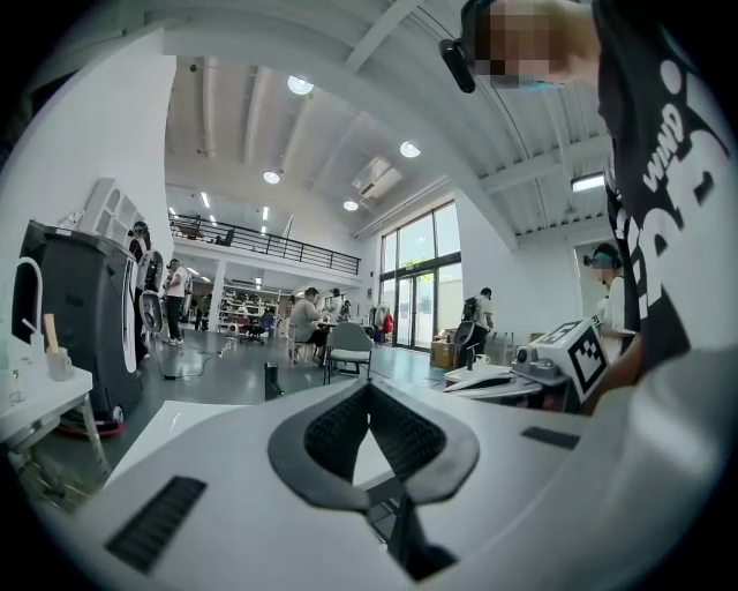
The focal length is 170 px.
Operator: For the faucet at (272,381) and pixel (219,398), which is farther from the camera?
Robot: Pixel (219,398) is the farther one.
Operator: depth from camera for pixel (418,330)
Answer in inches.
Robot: 187.4 in, roughly.
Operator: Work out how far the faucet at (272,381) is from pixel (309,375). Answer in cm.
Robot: That's roughly 206.2 cm.
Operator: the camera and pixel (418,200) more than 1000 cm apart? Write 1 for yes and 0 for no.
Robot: 0
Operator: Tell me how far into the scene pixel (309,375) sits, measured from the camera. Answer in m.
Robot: Looks like 2.233 m.
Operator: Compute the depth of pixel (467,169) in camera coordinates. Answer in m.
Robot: That's 1.571 m.
